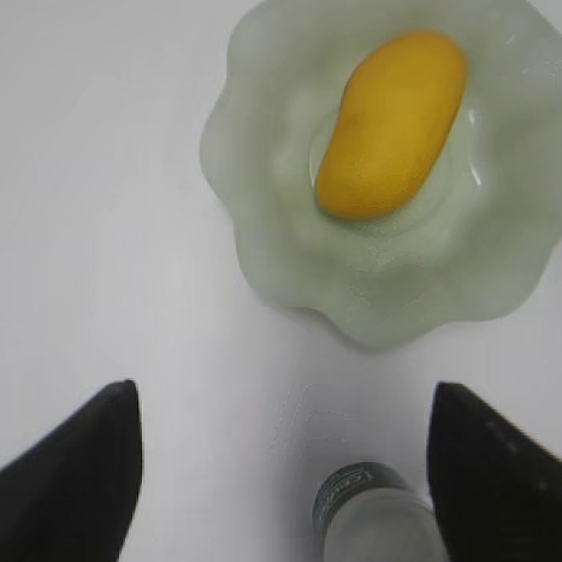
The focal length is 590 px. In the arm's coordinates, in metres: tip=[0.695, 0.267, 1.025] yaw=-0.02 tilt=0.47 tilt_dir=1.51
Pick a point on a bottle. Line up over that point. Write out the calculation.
Bottle: pixel (374, 528)
Where the gripper would land: (266, 363)
Error right in the picture ≈ 0.043 m
Error up in the picture ≈ -0.059 m
Picture right, in the arm's axes = (cos(yaw), sin(yaw)) = (cos(-0.02), sin(-0.02)) = (1.000, -0.020)
Picture up, in the arm's axes = (-sin(yaw), cos(yaw)) = (0.020, 1.000)
Move = error right × picture right + error up × picture up = 0.043 × (1.000, -0.020) + (-0.059) × (0.020, 1.000) = (0.042, -0.060) m
Goal = tip + move = (0.695, 0.267) + (0.042, -0.060) = (0.737, 0.207) m
Distance to move = √(0.042² + (-0.060)²) = 0.073 m
Lined up before the move (within 0.02 m)? 0.073 ≥ 0.02, so no
